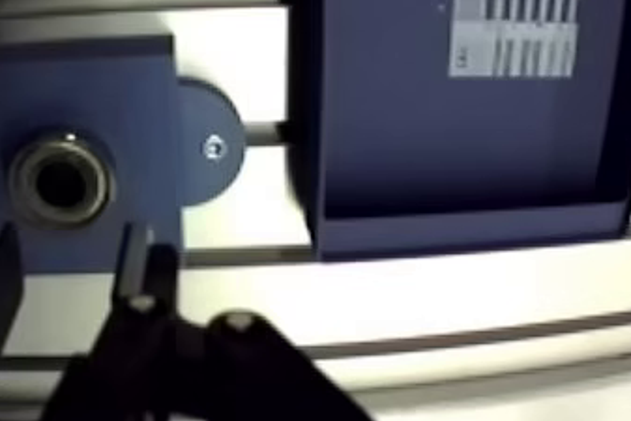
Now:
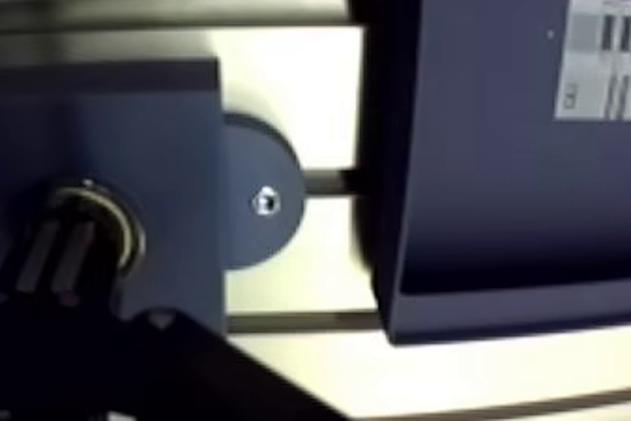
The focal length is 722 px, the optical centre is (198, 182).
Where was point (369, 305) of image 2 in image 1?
[305, 241]
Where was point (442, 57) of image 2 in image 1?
[351, 28]
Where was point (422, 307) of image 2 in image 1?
[344, 231]
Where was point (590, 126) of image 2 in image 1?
[481, 83]
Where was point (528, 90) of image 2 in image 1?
[425, 54]
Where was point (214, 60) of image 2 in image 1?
[170, 35]
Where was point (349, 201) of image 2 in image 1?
[283, 149]
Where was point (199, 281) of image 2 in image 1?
[161, 218]
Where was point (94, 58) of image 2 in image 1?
[76, 36]
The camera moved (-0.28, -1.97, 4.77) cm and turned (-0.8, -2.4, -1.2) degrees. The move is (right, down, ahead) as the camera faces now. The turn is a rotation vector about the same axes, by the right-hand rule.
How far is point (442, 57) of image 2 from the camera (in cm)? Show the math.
Match in image 1: (351, 28)
Lens distortion: too large to triangulate
Depth by eye ≈ 17.6 cm
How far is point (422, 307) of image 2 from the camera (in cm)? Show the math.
Match in image 1: (344, 231)
Lens distortion: too large to triangulate
Depth by eye ≈ 18.6 cm
